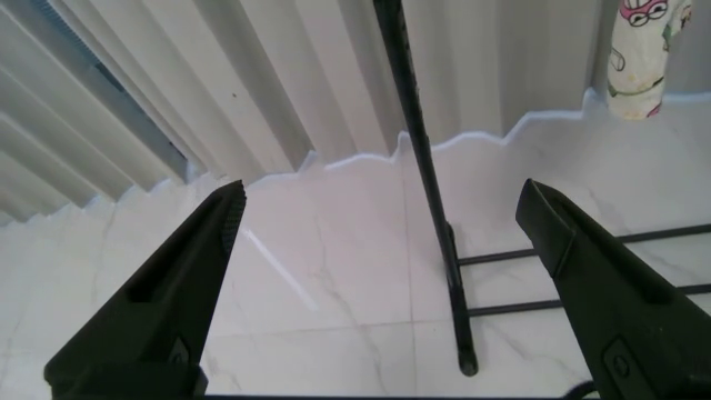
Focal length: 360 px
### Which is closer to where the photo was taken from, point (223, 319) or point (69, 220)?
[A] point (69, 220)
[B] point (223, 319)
[B]

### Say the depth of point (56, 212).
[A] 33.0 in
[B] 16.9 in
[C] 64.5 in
[C]

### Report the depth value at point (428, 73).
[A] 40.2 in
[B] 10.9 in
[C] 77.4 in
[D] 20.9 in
[A]

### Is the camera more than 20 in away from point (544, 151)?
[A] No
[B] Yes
[B]

